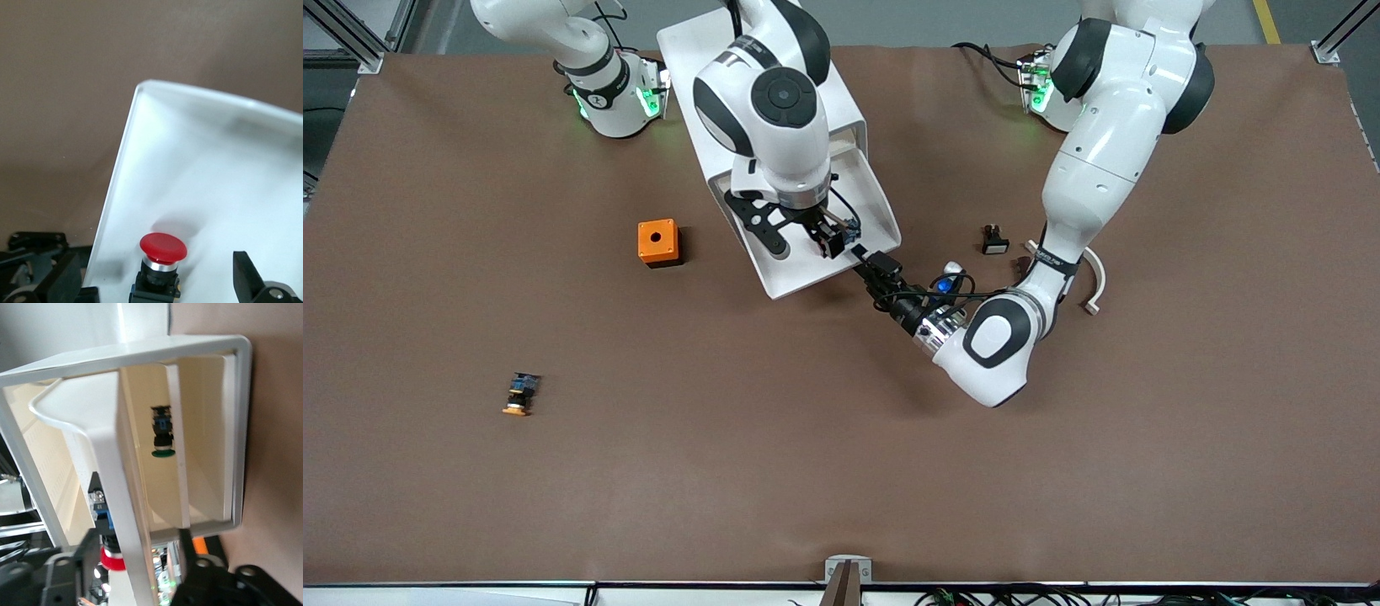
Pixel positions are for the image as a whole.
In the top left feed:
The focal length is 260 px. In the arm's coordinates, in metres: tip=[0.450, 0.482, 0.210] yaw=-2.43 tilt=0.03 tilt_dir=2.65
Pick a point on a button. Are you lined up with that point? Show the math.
Button: at (158, 268)
Where the gripper would land: (159, 219)
Error right in the image ≈ 0.000 m
Error up in the image ≈ -0.028 m
Image right, in the arm's axes = (cos(yaw), sin(yaw)) = (cos(-2.43), sin(-2.43)) = (-0.757, -0.653)
Image up, in the arm's axes = (-sin(yaw), cos(yaw)) = (0.653, -0.757)
Move = error right × image right + error up × image up = 0.000 × (-0.757, -0.653) + (-0.028) × (0.653, -0.757) = (-0.018, 0.021) m
New position = tip + move = (0.450, 0.482) + (-0.018, 0.021) = (0.432, 0.503) m
Distance to move = √((-0.018)² + 0.021²) = 0.028 m
Lined up (within 0.02 m)? 0.028 ≥ 0.02, so no
